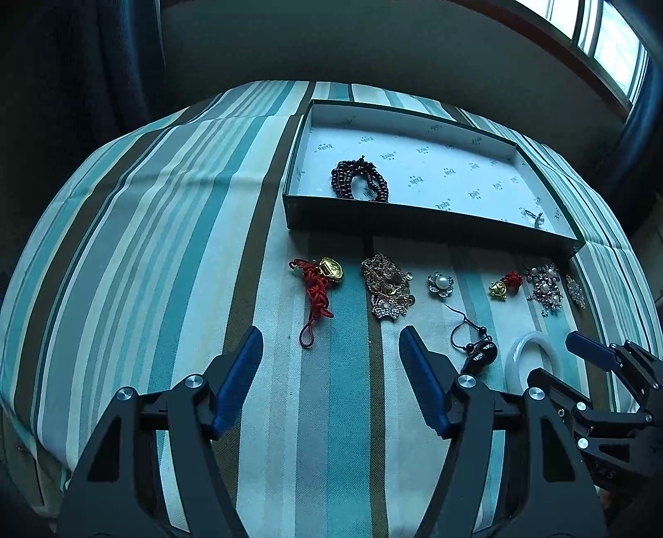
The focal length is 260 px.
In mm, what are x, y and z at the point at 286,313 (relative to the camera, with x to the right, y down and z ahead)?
(-29, 29, 161)

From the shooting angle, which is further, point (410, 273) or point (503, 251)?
point (503, 251)

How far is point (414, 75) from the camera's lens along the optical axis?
60.6cm

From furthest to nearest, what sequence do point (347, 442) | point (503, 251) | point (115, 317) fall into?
point (503, 251) > point (115, 317) > point (347, 442)

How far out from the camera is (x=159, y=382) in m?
0.124

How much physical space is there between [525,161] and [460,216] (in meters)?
0.261

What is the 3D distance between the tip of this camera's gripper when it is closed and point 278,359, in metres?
0.039

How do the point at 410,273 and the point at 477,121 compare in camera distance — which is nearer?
the point at 410,273

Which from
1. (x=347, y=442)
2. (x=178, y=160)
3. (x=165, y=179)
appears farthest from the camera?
(x=178, y=160)

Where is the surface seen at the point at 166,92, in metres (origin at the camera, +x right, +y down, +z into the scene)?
(-0.551, -0.591, 0.562)

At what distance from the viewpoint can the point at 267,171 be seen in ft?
0.793

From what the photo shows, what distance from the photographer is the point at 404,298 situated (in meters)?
0.170

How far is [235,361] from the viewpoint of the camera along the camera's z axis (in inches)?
3.45

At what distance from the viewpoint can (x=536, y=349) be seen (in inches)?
5.98

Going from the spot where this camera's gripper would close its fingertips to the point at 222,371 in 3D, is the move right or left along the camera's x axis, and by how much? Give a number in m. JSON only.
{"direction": "left", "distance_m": 0.039}

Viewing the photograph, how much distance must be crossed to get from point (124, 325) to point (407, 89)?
90.4cm

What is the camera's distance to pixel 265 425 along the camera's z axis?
121 millimetres

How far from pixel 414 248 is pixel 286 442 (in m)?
0.167

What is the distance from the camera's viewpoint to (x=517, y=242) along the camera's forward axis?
193mm

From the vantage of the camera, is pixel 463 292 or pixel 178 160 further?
pixel 178 160

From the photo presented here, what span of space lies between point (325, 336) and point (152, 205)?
215 mm

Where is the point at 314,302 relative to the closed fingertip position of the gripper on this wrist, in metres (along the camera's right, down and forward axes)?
(-0.010, -0.014, 0.026)

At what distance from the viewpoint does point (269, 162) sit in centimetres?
25.1

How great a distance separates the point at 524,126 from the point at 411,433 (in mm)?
1101

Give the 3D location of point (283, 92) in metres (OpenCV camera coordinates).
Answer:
(-0.101, -0.373, 0.440)

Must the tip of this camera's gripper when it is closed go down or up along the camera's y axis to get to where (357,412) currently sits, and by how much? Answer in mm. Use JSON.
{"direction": "down", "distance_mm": 48}

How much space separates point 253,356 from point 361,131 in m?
0.307
